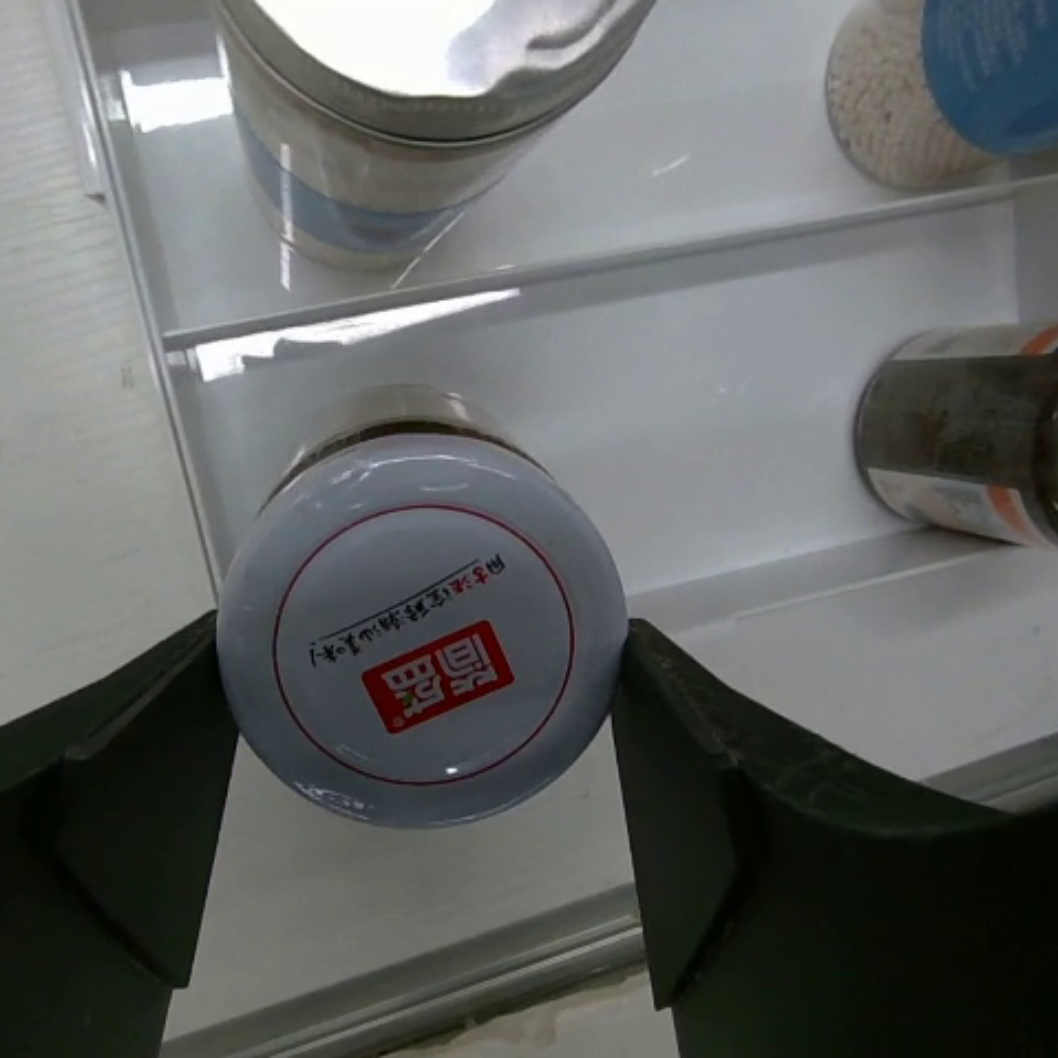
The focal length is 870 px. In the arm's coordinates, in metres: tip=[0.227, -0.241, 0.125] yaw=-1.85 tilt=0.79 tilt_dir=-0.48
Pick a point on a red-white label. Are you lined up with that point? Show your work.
Red-white label: pixel (453, 672)
Spot straight below the gripper: (427, 635)
Gap right in the picture ≈ 0.000 m
Gap up in the picture ≈ 0.001 m
Picture right, in the arm's axes = (cos(yaw), sin(yaw)) = (cos(-1.85), sin(-1.85)) = (-0.276, -0.961)
Picture up, in the arm's axes = (-sin(yaw), cos(yaw)) = (0.961, -0.276)
Move = gap right × picture right + gap up × picture up = 0.000 × (-0.276, -0.961) + 0.001 × (0.961, -0.276) = (0.001, 0.000) m
Goal = tip + move = (0.227, -0.241) + (0.001, 0.000) = (0.228, -0.241) m
Length of the move = √(0.001² + 0.000²) = 0.001 m
Lined up (within 0.02 m)? 0.001 < 0.02, so yes
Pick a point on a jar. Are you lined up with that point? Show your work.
Jar: pixel (422, 606)
Spot straight below the gripper: (427, 635)
Gap right in the picture ≈ -0.005 m
Gap up in the picture ≈ 0.011 m
Picture right, in the arm's axes = (cos(yaw), sin(yaw)) = (cos(-1.85), sin(-1.85)) = (-0.276, -0.961)
Picture up, in the arm's axes = (-sin(yaw), cos(yaw)) = (0.961, -0.276)
Move = gap right × picture right + gap up × picture up = -0.005 × (-0.276, -0.961) + 0.011 × (0.961, -0.276) = (0.012, 0.002) m
Goal = tip + move = (0.227, -0.241) + (0.012, 0.002) = (0.239, -0.239) m
Length of the move = √(0.012² + 0.002²) = 0.012 m
Lined up (within 0.02 m)? 0.012 < 0.02, so yes
